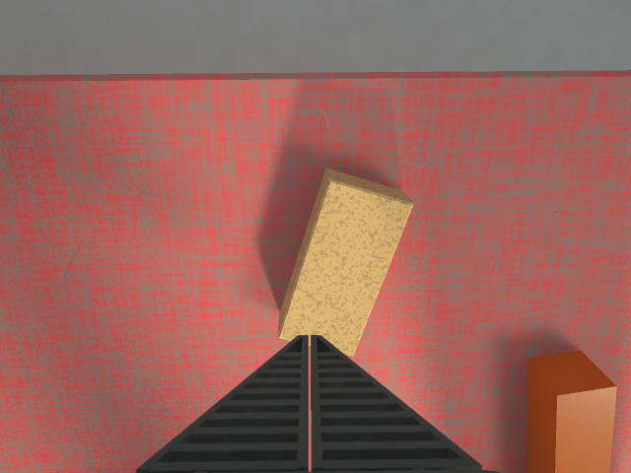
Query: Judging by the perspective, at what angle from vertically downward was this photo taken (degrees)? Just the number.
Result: 21
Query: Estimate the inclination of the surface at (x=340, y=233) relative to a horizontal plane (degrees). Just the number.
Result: 0
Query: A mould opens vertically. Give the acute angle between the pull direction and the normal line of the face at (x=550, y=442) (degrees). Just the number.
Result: 89
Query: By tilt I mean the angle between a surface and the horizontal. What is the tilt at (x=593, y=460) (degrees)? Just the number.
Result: 0
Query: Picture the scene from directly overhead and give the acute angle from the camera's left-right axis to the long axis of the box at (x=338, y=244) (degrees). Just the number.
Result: 73
